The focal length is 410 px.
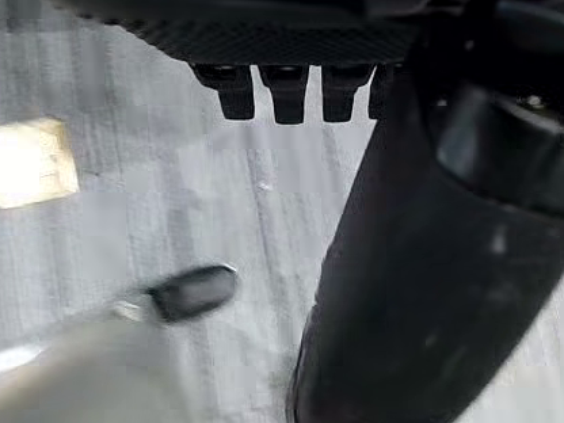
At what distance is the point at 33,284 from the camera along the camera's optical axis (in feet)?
2.153

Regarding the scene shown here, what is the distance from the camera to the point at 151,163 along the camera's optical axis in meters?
0.641

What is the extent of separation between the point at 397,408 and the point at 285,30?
0.065 m

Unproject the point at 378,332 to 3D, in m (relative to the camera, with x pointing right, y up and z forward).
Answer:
(0.015, -0.019, 0.065)

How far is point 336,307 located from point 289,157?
559mm

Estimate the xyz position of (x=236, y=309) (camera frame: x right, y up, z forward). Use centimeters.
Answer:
(-6.5, -14.4, 62.6)

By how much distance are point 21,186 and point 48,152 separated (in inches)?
2.57

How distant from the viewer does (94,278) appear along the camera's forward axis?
0.646 metres

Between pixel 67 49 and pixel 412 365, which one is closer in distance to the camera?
pixel 412 365

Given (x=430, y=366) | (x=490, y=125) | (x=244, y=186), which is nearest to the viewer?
(x=490, y=125)

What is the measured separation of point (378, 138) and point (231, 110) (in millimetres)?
111

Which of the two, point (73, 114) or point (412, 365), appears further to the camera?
point (73, 114)

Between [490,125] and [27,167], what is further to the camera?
[27,167]

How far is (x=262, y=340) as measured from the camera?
0.621 meters

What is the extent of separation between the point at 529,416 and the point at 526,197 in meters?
0.713

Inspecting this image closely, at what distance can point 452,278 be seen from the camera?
0.053 m

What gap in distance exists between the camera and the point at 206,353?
0.625 m

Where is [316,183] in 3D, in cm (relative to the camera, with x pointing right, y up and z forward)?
(5.4, 4.3, 61.8)

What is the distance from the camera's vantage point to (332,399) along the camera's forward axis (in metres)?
0.079

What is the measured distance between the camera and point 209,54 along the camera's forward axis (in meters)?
0.078

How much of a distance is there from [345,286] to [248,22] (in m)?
0.043

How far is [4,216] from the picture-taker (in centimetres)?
66.4

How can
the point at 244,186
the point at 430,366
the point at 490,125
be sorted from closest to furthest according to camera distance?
the point at 490,125 < the point at 430,366 < the point at 244,186
